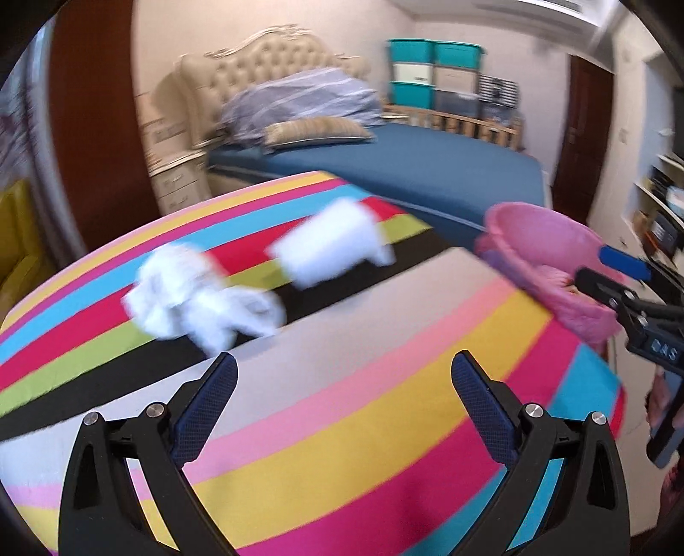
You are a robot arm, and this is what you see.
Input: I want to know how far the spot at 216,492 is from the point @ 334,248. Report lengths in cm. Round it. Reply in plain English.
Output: I'd say 19 centimetres.
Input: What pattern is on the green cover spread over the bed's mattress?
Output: The cover is plain blue, not green.
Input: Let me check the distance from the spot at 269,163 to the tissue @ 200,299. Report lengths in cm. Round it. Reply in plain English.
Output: That's roughly 117 centimetres.
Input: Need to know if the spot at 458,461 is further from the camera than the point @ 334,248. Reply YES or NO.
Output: NO
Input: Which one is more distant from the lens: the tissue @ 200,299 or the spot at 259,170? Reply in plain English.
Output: The spot at 259,170, it's more distant.
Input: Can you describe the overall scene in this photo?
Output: A black gripper reaches over a surface covered in colorful stripes, where two blurry white items are lying. A pink tub stands at the right, with another gripper-like device near it. Behind them is a bedroom area with a blue-covered bed, a tufted cream headboard and stacked storage boxes.
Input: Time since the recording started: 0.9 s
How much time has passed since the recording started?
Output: 0.9 s have passed since the recording started.
